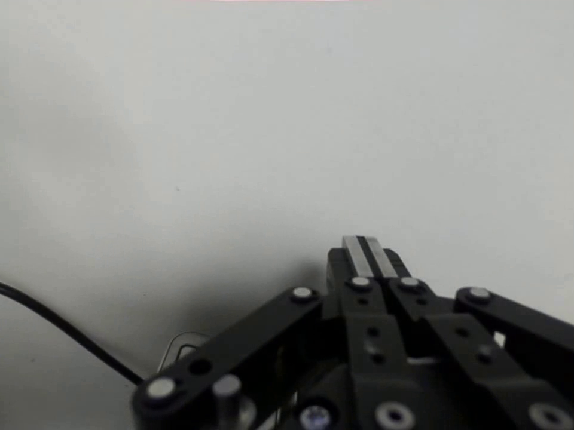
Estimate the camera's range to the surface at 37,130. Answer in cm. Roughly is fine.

about 22 centimeters

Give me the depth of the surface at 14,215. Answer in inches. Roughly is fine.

about 10 inches

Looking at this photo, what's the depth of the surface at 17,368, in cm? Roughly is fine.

about 36 centimeters

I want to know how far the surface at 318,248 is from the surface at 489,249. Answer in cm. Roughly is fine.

about 10 centimeters

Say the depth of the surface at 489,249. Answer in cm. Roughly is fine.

about 23 centimeters

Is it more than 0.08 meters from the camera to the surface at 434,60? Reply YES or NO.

YES

